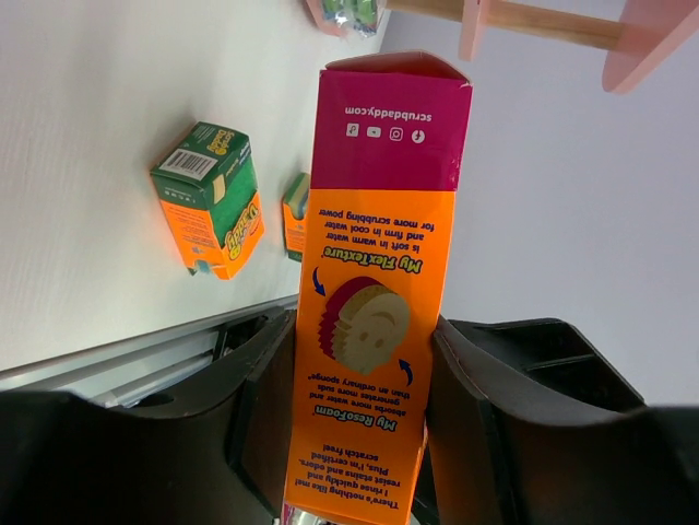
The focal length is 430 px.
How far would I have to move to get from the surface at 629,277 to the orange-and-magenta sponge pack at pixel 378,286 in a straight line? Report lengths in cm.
84.2 cm
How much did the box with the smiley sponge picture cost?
Can't tell, since no price is visible in the photo.
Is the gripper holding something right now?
Yes, it has a long cardboard box between its fingers.
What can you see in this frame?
An orange and magenta Scrub Daddy box in the black gripper, two green-and-orange packs on a white surface, a pink stand with a wooden rod, and a black object on the right.
